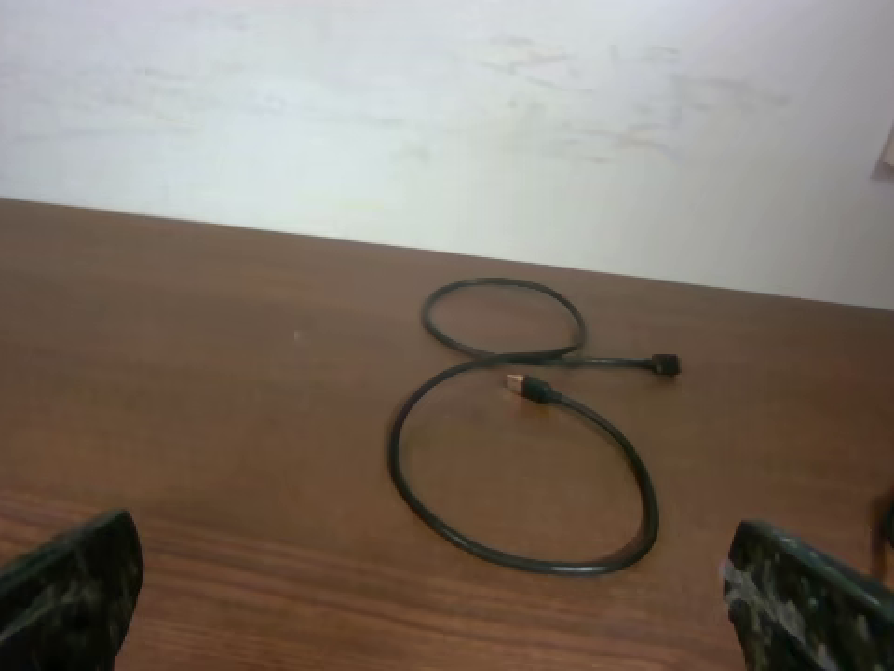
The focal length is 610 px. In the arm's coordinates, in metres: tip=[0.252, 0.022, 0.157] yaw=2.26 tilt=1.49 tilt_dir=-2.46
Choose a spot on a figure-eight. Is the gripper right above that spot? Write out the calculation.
Figure-eight: at (522, 561)
Going straight down, the gripper lands: below the image
Gap right in the image ~ 0.054 m
Gap up in the image ~ 0.139 m
Image right, in the arm's axes = (cos(yaw), sin(yaw)) = (cos(2.26), sin(2.26)) = (-0.636, 0.772)
Image up, in the arm's axes = (-sin(yaw), cos(yaw)) = (-0.772, -0.636)
Move = gap right * image right + gap up * image up = 0.054 * (-0.636, 0.772) + 0.139 * (-0.772, -0.636) = (-0.142, -0.047) m
Target = tip + move = (0.252, 0.022) + (-0.142, -0.047) = (0.110, -0.025) m
Distance to move = sqrt((-0.142)**2 + (-0.047)**2) = 0.150 m
Lined up (within 0.02 m)? 0.150 >= 0.02, so no
